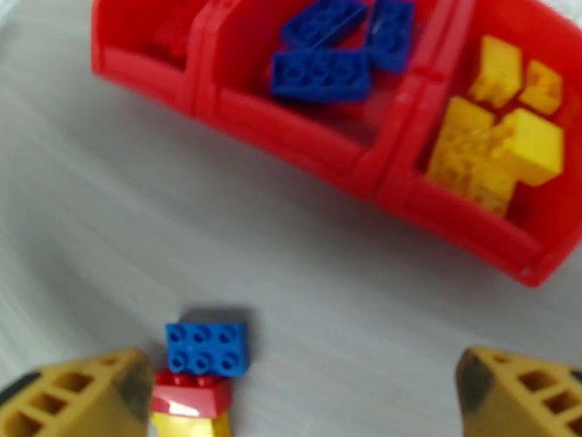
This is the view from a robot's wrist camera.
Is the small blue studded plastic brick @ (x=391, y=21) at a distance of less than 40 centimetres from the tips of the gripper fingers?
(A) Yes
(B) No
(A)

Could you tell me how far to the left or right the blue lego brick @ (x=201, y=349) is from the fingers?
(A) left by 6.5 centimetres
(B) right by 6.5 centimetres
(A)

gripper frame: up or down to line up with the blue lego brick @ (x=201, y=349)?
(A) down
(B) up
(A)

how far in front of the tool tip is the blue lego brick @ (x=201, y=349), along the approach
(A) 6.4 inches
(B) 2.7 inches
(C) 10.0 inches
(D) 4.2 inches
(B)

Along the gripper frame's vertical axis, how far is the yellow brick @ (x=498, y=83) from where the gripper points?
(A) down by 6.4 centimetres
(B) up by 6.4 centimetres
(B)

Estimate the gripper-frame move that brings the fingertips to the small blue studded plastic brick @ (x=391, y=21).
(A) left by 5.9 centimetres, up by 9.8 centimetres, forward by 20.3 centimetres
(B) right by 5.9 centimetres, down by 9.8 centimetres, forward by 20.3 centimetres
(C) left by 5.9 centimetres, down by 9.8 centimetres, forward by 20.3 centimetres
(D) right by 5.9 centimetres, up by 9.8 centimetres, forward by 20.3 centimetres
(D)

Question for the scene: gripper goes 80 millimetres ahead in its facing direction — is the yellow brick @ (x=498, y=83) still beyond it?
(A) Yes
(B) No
(A)

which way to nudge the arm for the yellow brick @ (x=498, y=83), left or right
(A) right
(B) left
(A)

